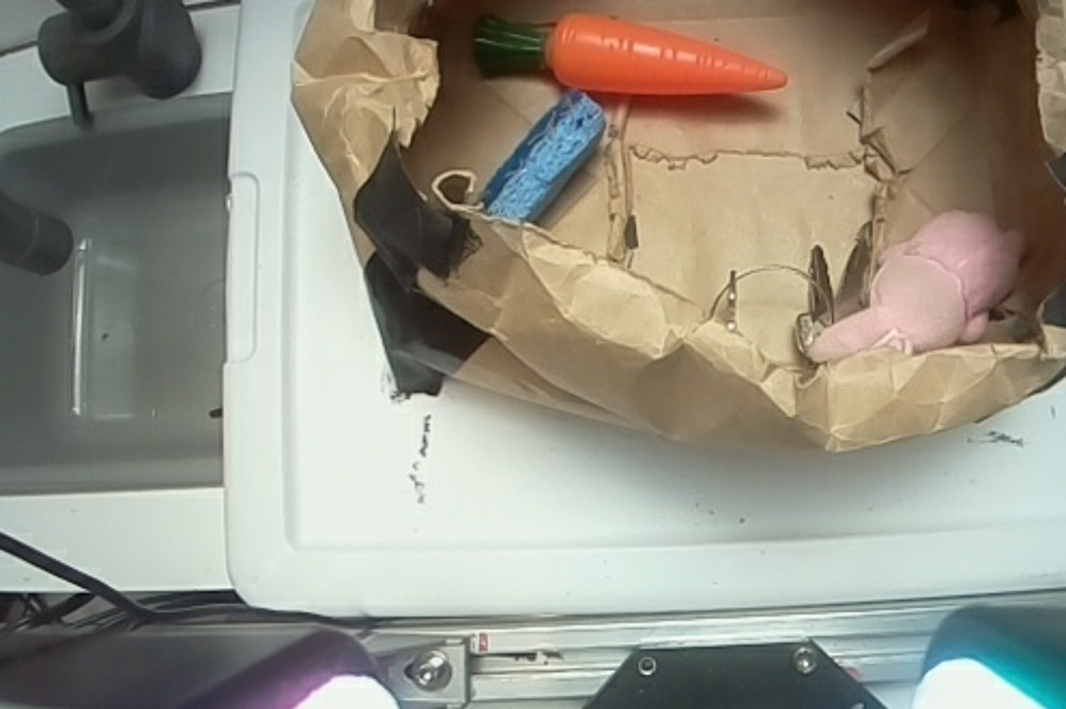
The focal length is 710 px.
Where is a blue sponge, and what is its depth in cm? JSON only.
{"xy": [546, 157], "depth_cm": 27.6}
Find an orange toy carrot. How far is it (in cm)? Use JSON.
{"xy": [658, 56], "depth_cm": 27.6}
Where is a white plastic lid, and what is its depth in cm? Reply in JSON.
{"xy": [733, 518], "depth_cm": 27.9}
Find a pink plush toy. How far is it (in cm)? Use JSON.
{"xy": [938, 284], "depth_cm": 25.3}
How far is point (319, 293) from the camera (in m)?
0.292
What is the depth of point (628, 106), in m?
0.296
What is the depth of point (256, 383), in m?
0.290
